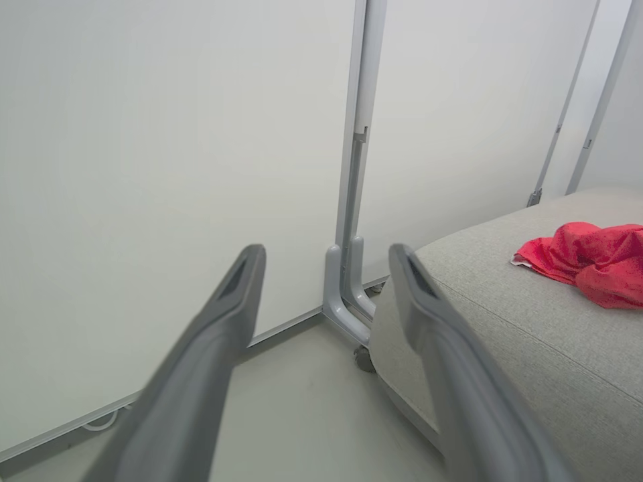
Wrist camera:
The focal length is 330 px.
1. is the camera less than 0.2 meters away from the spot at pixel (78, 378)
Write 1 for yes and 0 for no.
0
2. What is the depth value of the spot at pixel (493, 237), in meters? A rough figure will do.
0.57 meters
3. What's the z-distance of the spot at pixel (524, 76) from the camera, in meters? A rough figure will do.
0.98 meters
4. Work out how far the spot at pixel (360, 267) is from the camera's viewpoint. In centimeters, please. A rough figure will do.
85 centimeters
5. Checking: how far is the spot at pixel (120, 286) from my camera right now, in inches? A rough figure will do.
20 inches
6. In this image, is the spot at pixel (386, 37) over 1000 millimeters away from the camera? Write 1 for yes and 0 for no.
0
